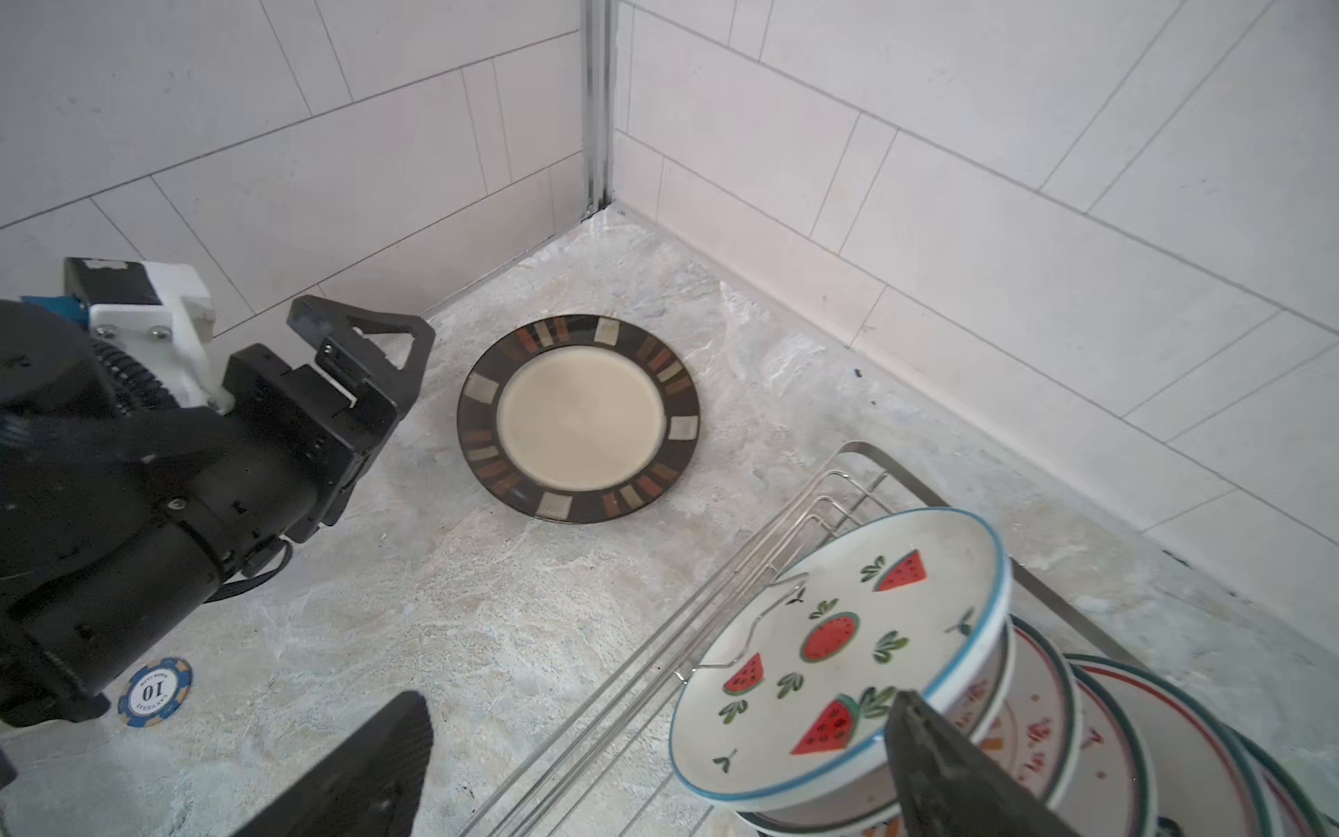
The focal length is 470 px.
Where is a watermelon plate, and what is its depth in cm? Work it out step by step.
Position in the image: (840, 646)
Endpoints: (689, 789), (993, 532)
Apparent size = √((993 - 689)² + (789 - 532)²) = 398 px
Actual size ≈ 18.7 cm
Depth = focal length · actual size / apparent size = 470 · 18.7 / 398 = 22.1 cm
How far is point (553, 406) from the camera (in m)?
0.46
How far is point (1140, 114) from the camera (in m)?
0.31
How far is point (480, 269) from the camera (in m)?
0.60
